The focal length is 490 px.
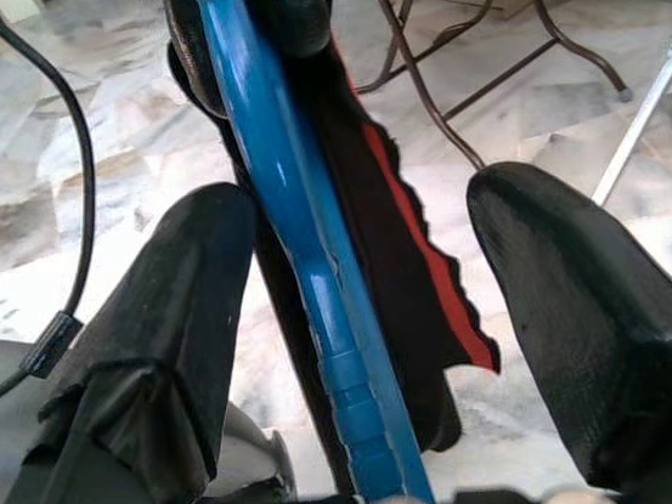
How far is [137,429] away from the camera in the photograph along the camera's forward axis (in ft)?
0.198

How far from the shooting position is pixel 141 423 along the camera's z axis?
0.198ft

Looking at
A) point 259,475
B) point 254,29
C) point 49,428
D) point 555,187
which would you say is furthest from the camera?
point 259,475

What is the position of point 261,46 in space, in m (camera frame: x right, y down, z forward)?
(-0.016, -0.044, 0.105)

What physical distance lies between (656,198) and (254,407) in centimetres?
86.3

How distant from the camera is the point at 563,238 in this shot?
2.77 inches

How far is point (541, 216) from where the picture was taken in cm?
7.6

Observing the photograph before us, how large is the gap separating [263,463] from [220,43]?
16.46 inches

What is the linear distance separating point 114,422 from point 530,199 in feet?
0.227

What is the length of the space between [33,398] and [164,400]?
24.6 cm

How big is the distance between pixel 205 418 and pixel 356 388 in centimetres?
6.2

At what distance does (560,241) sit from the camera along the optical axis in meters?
0.071

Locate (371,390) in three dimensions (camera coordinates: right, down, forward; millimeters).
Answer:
(9, 35, 124)

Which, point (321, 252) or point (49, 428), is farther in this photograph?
point (321, 252)

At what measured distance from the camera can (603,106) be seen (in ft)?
3.789

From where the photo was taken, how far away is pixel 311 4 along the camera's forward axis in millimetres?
108

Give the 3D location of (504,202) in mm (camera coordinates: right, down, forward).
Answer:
(30, -9, 86)

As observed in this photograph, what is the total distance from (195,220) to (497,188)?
0.053 meters

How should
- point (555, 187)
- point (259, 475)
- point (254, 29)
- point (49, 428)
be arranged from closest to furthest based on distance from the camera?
1. point (49, 428)
2. point (555, 187)
3. point (254, 29)
4. point (259, 475)

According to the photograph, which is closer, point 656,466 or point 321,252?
point 656,466

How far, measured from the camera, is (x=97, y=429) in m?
0.059

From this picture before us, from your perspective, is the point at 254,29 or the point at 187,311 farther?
the point at 254,29

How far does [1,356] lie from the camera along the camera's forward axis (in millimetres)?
274
